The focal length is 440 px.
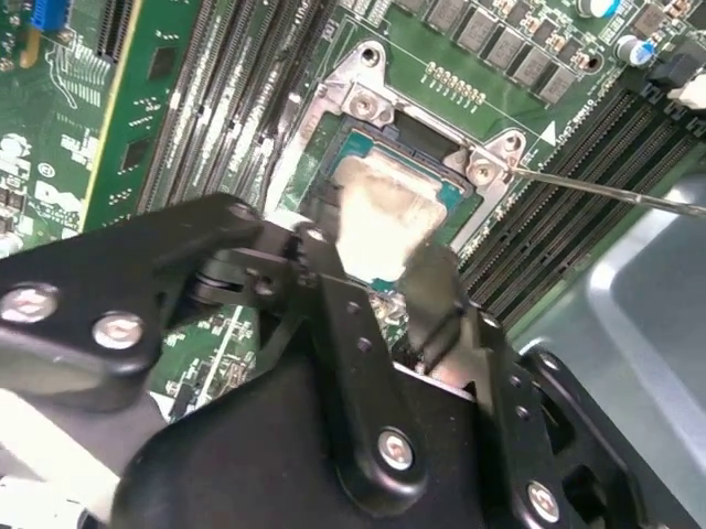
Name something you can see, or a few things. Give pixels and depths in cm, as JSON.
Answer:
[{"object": "locking lever", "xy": [608, 194], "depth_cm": 10.9}]

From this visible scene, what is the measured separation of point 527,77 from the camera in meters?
0.13

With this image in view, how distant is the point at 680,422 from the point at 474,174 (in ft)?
0.32

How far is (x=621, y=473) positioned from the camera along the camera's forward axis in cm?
8.8

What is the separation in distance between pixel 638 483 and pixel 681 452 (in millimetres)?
55

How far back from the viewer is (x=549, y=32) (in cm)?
12.8

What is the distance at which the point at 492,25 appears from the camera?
0.414ft

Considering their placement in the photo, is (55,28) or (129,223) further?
(55,28)

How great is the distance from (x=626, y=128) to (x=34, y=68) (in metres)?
0.19

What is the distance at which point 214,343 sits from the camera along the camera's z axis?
0.665ft

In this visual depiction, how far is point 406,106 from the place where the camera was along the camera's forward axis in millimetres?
137

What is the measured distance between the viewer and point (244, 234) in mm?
103

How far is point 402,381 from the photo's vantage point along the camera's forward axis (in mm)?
77

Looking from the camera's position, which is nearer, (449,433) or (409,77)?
(449,433)

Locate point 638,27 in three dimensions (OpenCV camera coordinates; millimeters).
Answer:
(84, -69, 127)

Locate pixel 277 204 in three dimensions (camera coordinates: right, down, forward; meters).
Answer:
(-0.027, -0.021, 0.160)

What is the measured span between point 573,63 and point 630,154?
40 millimetres

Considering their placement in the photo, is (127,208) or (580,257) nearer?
(127,208)
